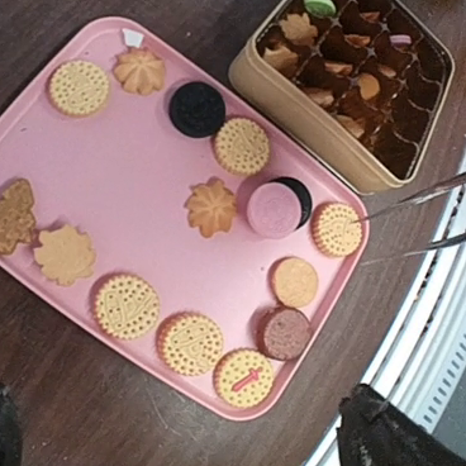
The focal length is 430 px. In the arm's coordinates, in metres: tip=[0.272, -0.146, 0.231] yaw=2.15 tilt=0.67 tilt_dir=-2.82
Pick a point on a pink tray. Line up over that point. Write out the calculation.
Pink tray: at (112, 172)
Spot straight below the gripper: (123, 327)
Gap right in the picture ≈ -0.010 m
Gap up in the picture ≈ 0.116 m
Picture right, in the arm's axes = (cos(yaw), sin(yaw)) = (cos(2.15), sin(2.15)) = (-0.547, 0.837)
Picture up, in the arm's axes = (-sin(yaw), cos(yaw)) = (-0.837, -0.547)
Move = gap right × picture right + gap up × picture up = -0.010 × (-0.547, 0.837) + 0.116 × (-0.837, -0.547) = (-0.092, -0.072) m
Target = tip + move = (0.272, -0.146) + (-0.092, -0.072) = (0.180, -0.218) m
Length of the move = √((-0.092)² + (-0.072)²) = 0.117 m
Lined up before moving (within 0.02 m)? 0.117 ≥ 0.02, so no
